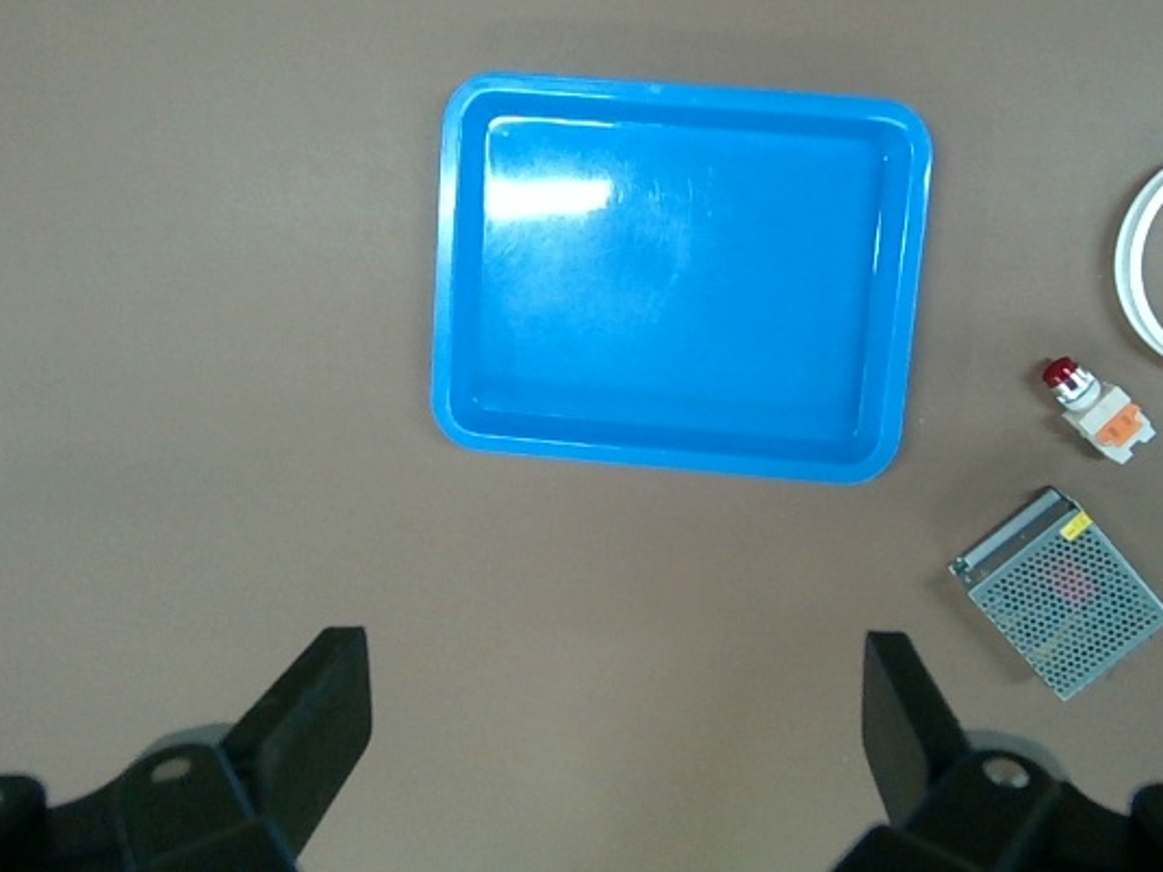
> teleop here, will the blue tray fit between the pads at 600 mm open?
1. No
2. Yes
2.
> distance from camera to the blue tray?
1. 609 mm
2. 1280 mm
3. 290 mm
4. 138 mm
1.
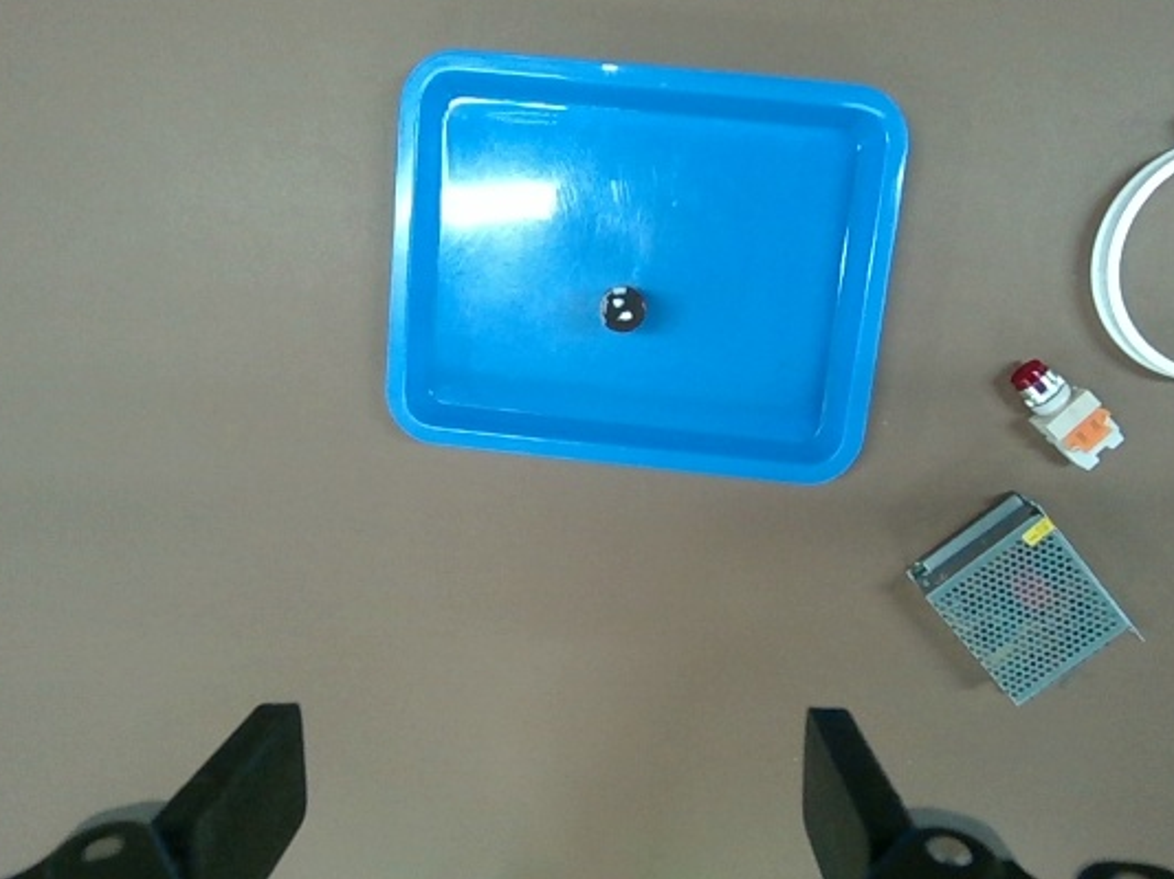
> distance from camera to the blue tray?
1. 204 mm
2. 588 mm
3. 346 mm
2.
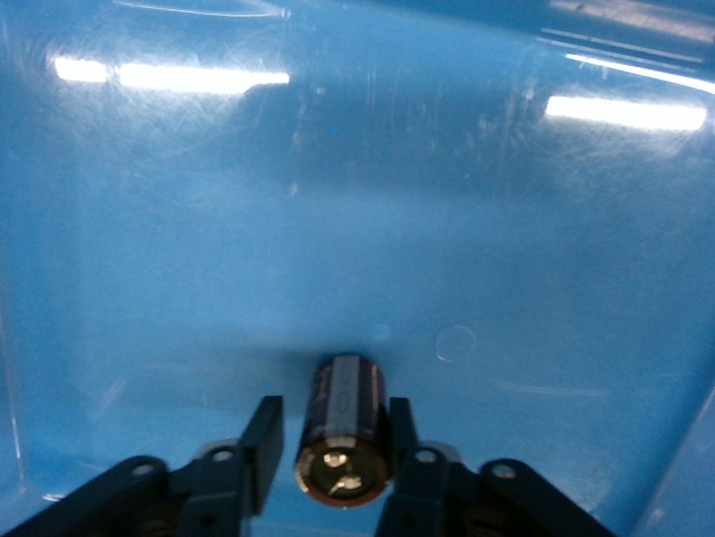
> distance from camera to the capacitor?
1. 572 mm
2. 1212 mm
3. 127 mm
4. 270 mm
3.
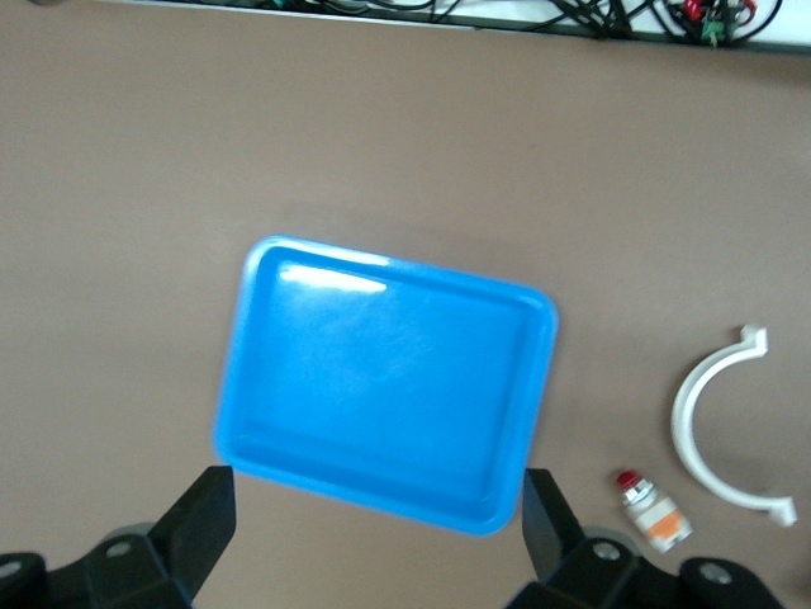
> distance from camera to the blue tray?
1. 2599 mm
2. 250 mm
3. 546 mm
4. 1191 mm
3.
